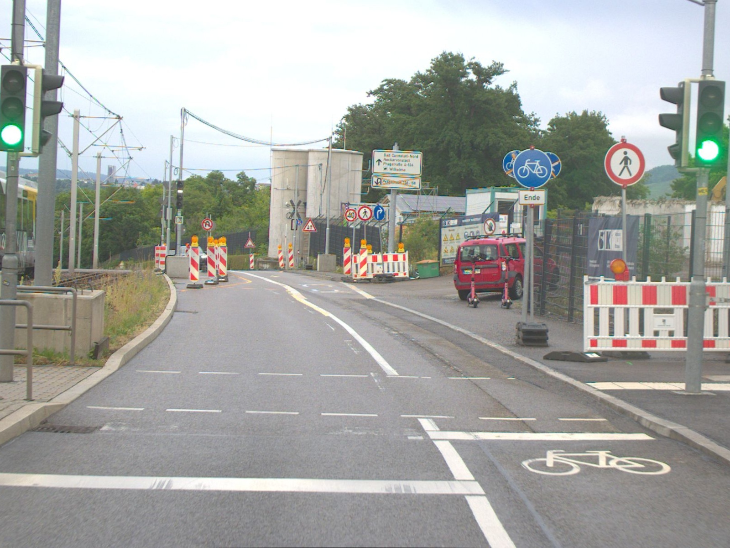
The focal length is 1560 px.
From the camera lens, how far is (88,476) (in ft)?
33.6

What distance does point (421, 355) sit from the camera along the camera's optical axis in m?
21.4

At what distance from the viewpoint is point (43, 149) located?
15678 mm

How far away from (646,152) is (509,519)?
13.3 meters

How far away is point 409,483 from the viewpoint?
1003 cm

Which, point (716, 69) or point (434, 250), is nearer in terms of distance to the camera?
point (716, 69)

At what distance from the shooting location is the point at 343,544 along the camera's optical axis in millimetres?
8003

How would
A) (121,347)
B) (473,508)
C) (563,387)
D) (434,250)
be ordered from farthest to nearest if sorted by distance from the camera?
(434,250) → (121,347) → (563,387) → (473,508)

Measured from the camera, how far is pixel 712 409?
47.0 ft

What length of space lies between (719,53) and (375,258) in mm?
43316

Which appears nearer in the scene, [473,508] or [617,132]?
[473,508]

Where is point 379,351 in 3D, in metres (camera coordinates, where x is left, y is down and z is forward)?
(-0.20, 1.08, 22.11)

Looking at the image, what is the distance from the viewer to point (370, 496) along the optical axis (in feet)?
31.5

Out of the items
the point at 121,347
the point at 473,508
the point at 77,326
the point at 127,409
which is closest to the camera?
the point at 473,508

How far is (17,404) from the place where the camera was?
13139mm

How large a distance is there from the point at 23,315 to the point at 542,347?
969cm

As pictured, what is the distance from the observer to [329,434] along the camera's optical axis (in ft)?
41.3

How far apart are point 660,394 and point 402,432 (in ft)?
13.1

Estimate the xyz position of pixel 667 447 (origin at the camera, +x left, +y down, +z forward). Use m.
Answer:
(-2.32, 1.32, 12.06)

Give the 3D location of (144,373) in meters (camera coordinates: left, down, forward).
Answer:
(2.49, 1.12, 17.63)

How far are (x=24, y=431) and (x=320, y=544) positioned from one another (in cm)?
432

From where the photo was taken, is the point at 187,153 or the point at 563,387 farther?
the point at 187,153

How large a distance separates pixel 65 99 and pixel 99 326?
9.35 ft
